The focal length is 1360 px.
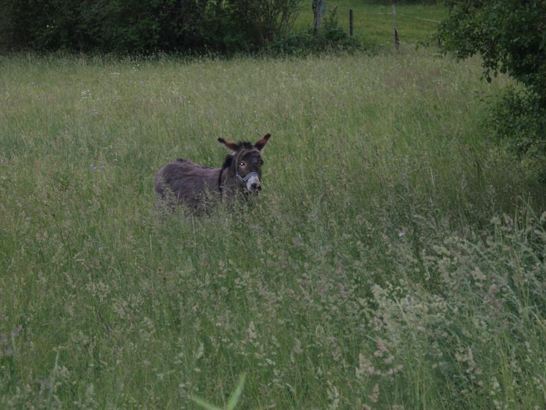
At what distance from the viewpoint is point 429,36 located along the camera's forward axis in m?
14.4

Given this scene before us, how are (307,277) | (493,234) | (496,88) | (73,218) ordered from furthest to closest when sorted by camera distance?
(496,88) → (73,218) → (493,234) → (307,277)

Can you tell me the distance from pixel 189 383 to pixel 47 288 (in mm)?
4625

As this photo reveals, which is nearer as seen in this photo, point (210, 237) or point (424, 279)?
point (424, 279)

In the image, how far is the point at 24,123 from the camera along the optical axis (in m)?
24.9

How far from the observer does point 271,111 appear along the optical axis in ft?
74.0

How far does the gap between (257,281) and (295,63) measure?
88.7ft

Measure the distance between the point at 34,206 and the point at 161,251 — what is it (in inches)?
156

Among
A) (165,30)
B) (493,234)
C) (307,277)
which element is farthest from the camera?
(165,30)

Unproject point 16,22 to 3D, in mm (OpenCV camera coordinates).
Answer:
(-11812, -8398, 62727)

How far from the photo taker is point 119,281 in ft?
34.4

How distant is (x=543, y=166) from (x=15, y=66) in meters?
33.0

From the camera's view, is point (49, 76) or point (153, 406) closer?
point (153, 406)

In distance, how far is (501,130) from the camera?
12282 mm

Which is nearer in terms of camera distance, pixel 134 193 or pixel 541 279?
pixel 541 279

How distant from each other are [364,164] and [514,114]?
3088 mm

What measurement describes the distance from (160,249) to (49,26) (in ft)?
163

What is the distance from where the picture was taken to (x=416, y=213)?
1148cm

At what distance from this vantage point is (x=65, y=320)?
9.45m

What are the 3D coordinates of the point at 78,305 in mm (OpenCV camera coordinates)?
(-1412, 730, 9895)

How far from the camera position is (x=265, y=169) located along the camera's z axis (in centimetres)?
1708

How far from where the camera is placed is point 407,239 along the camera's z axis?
1069 cm

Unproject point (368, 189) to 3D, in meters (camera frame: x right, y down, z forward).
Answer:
(0.97, -0.16, 13.77)
